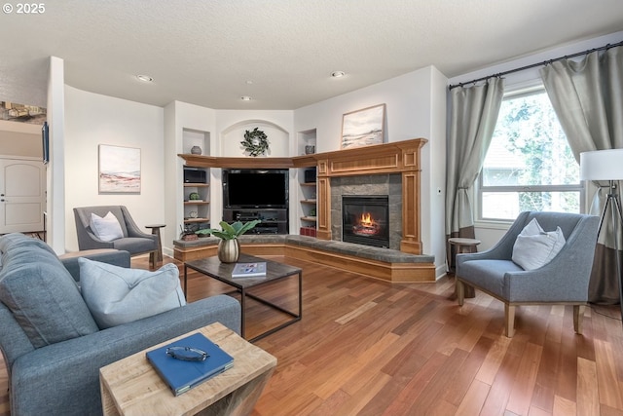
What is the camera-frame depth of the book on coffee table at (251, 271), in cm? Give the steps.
Edge pixels: (232, 271), (266, 269)
Actual span parallel to the image plane ≈ 29.8 cm
Apparent span = √((266 - 232)² + (271 - 269)²) = 34 px
Focal length ≈ 290 px
Depth = focal length · actual span / apparent span = 290 · 29.8 / 34 = 254.2 cm
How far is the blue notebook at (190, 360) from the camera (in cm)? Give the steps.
Edge pixels: (159, 375), (217, 344)
Actual span parallel to the image plane ≈ 21.1 cm
Apparent span = √((217 - 159)² + (375 - 344)²) = 66 px
Depth = focal length · actual span / apparent span = 290 · 21.1 / 66 = 92.7 cm
